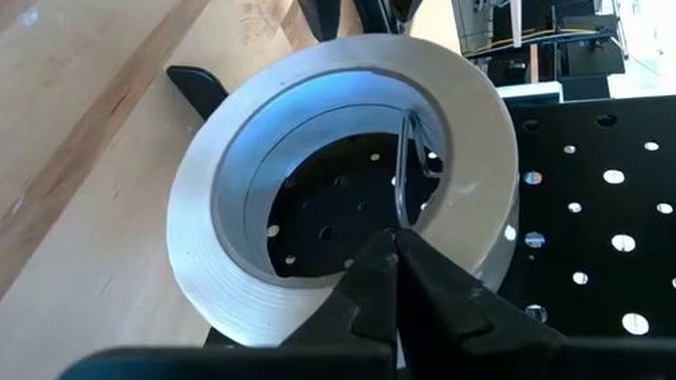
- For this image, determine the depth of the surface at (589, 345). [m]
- About 0.036 meters from the camera.
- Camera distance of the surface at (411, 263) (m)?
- 0.085 meters, roughly.
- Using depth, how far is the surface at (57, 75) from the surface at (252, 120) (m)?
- Roughly 0.058 meters.
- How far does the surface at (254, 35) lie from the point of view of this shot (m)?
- It's roughly 0.197 meters from the lens.
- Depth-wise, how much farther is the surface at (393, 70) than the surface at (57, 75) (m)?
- The gap is 0.028 meters.
